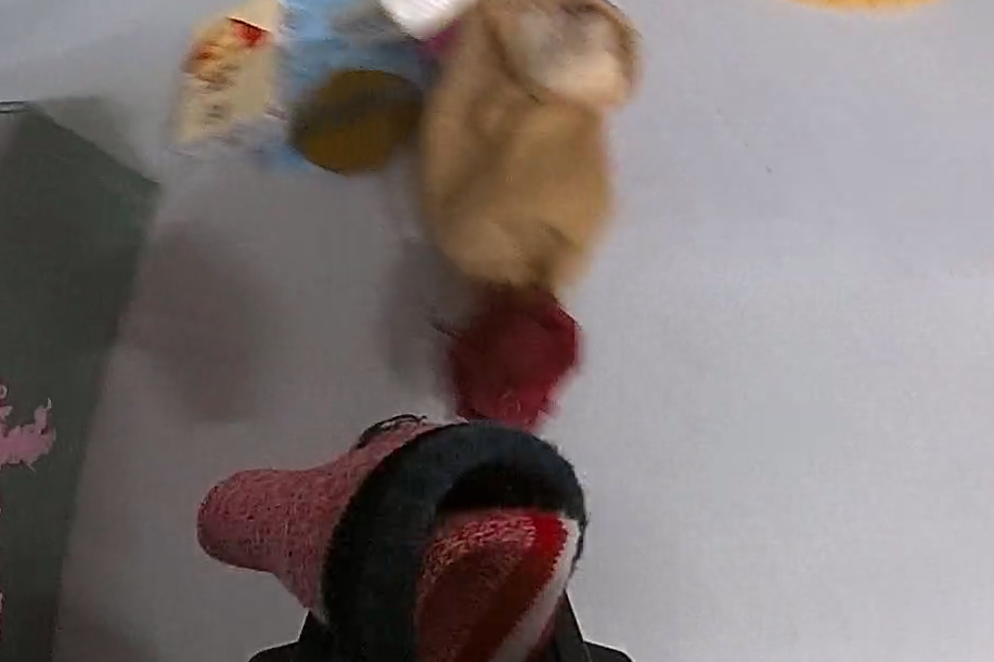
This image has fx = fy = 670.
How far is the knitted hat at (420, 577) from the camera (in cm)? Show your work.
Physical size ≈ 4.0 cm
Edge pixels: (344, 654), (551, 448)
Size in pixels = √((551 - 344)² + (654 - 448)²) = 292 px
Depth = focal length · physical size / size in pixels = 670 · 4.0 / 292 = 9.2 cm
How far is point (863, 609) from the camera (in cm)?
20.4
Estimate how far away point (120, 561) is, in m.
0.274
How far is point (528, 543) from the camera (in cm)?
8.8
